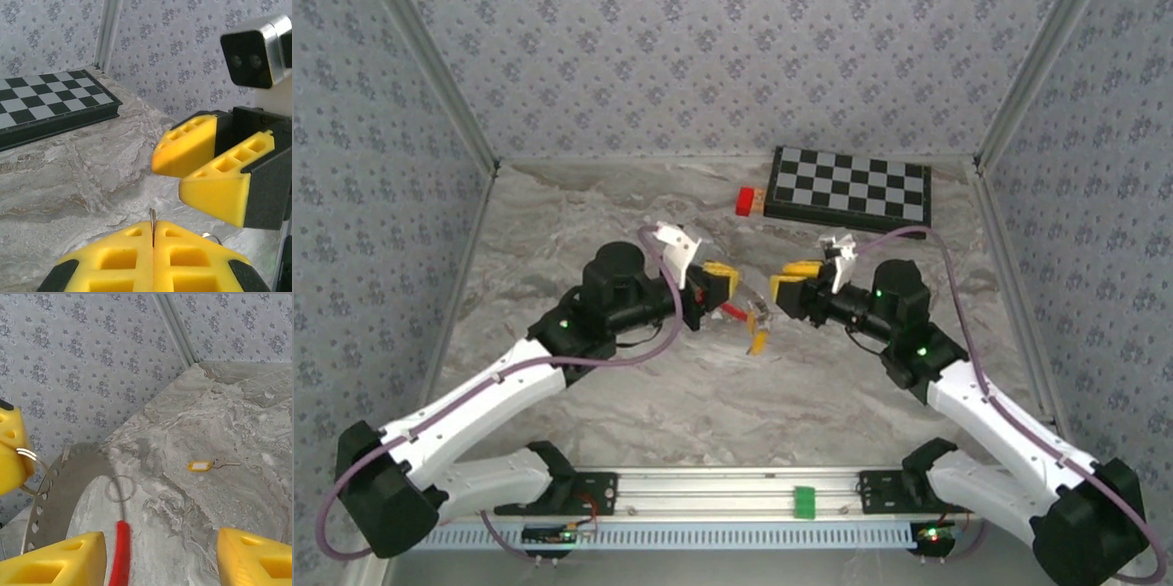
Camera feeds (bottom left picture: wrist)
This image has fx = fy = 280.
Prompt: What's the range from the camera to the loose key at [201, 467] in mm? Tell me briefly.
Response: About 501 millimetres from the camera.

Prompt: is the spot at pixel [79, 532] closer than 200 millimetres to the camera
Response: No.

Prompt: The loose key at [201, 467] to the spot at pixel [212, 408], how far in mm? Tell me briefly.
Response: Best guess: 183 millimetres.

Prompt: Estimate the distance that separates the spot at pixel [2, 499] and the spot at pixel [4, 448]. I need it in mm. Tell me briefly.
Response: Roughly 691 millimetres in a straight line.

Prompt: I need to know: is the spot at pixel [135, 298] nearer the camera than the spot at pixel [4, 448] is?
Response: No.

